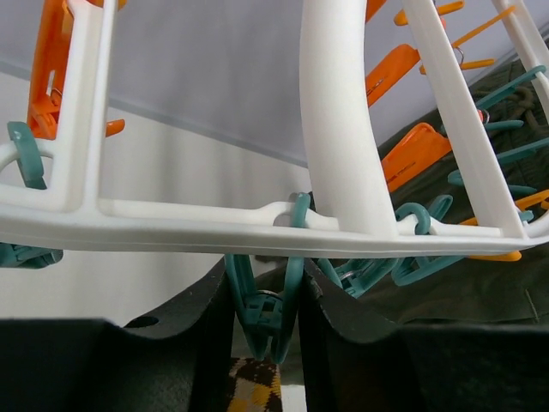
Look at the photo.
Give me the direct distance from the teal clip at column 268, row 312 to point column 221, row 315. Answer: 36 mm.
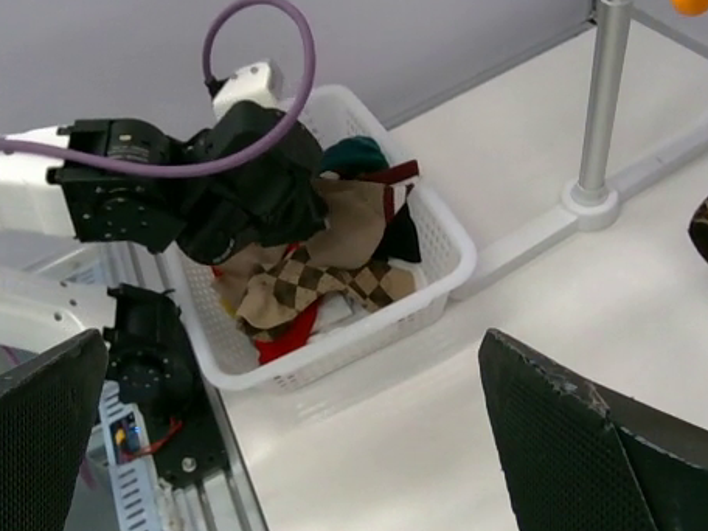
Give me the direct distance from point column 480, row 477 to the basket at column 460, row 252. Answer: 192 mm.
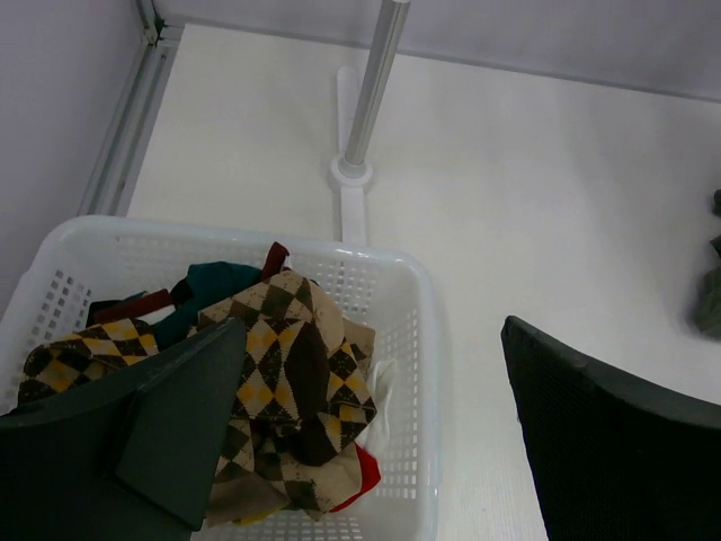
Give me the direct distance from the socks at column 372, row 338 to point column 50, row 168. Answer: 402 mm.
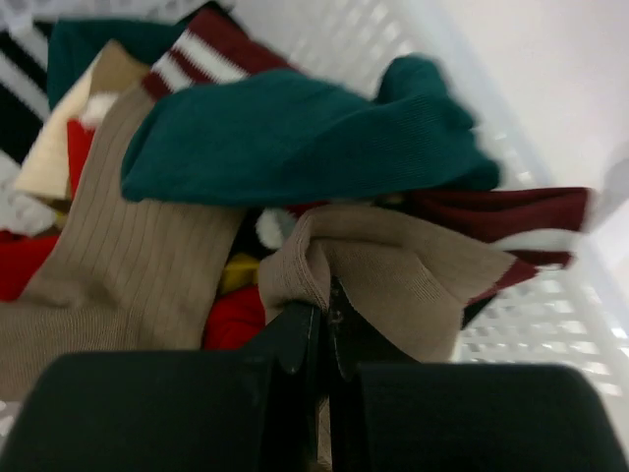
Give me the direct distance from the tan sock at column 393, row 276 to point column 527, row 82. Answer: 241 mm.
